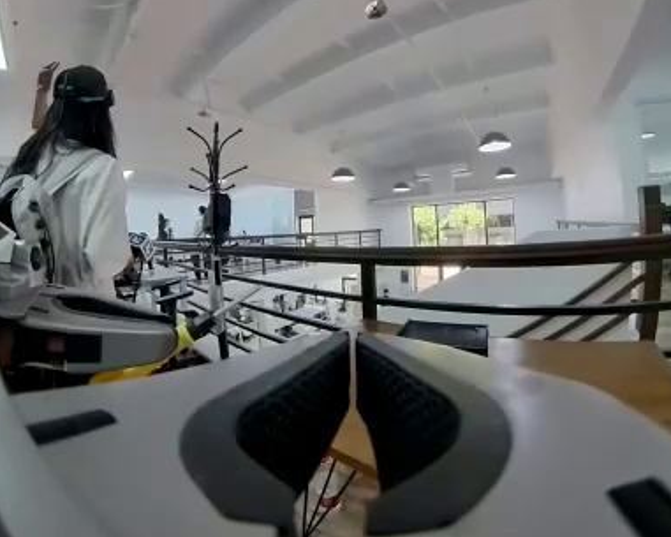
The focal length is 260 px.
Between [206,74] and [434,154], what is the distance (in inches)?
219.98

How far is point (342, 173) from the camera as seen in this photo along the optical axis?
567.4 centimetres

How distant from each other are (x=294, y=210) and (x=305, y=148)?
1.631 meters

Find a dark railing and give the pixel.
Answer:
(560, 266)

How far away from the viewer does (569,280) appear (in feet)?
6.133

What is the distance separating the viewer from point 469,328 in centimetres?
75.9

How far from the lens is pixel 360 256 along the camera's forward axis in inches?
48.73

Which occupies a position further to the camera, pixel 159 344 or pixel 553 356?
pixel 553 356

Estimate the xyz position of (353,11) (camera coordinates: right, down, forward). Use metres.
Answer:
(0.189, -3.317, 2.451)

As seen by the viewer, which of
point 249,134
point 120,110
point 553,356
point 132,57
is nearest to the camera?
point 553,356

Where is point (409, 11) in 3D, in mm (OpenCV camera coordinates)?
(958, -3328, 2382)

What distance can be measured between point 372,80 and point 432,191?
331.0 centimetres

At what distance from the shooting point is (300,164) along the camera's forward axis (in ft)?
20.262

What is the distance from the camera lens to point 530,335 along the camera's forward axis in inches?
84.74

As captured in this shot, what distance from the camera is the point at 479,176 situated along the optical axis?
589.3cm

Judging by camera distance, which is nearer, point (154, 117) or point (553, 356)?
point (553, 356)

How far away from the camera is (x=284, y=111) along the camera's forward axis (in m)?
5.202

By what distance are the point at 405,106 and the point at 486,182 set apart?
2887 mm
